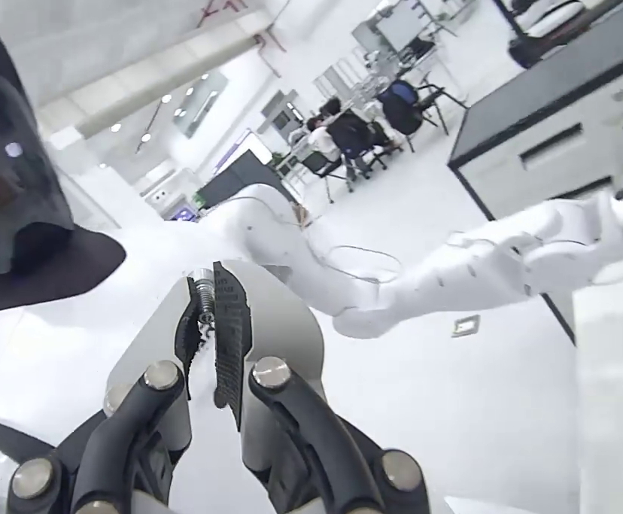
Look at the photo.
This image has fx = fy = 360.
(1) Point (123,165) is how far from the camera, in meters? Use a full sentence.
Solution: The z-distance from the camera to point (123,165) is 5.537 meters.
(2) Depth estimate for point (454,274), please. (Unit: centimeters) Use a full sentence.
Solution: The estimated depth of point (454,274) from the camera is 51.1 centimeters.
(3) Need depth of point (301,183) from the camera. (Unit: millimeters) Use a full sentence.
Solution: The estimated depth of point (301,183) from the camera is 4762 millimeters.
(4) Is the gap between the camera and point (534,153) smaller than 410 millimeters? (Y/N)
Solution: N
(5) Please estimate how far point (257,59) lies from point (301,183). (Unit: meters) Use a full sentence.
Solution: A string stretched from point (257,59) to point (301,183) would measure 2.489 meters.
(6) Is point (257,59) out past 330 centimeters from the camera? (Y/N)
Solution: Y
